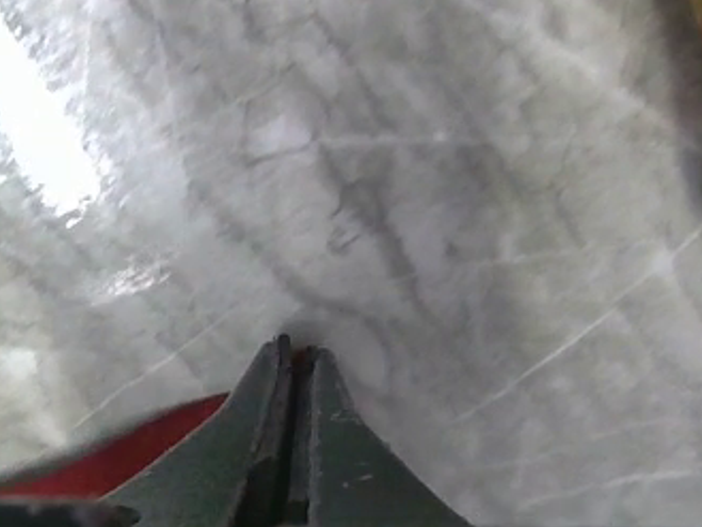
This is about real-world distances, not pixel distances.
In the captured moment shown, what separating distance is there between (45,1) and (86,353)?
0.061 meters

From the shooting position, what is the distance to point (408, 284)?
0.149m

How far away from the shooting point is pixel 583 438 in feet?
0.522

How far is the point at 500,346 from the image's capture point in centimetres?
15.3

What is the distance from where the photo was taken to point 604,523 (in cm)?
16.5

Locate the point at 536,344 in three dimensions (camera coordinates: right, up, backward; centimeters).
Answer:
(3.4, -1.5, -15.3)

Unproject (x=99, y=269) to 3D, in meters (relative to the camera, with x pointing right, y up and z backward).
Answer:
(-0.044, -0.001, -0.147)

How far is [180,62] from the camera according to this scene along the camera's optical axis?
0.447ft

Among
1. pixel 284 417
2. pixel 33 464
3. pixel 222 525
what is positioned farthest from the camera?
pixel 33 464

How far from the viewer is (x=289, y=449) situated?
0.100 meters

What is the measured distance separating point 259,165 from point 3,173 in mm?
44

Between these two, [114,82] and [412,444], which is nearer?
[114,82]

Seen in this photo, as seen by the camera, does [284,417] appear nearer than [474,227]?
Yes

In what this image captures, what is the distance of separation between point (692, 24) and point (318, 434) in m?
0.091

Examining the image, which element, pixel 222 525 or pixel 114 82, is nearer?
pixel 222 525

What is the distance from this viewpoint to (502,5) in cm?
13.5

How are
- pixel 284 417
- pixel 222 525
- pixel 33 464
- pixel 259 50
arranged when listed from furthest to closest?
pixel 33 464, pixel 259 50, pixel 284 417, pixel 222 525

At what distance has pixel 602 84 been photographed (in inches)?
5.47

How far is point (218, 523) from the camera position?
0.073 metres

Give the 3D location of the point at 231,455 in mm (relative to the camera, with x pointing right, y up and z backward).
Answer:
(-13, -21, -93)

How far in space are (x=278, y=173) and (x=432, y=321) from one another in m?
0.038

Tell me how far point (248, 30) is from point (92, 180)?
3.7cm

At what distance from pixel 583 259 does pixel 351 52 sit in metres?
0.054
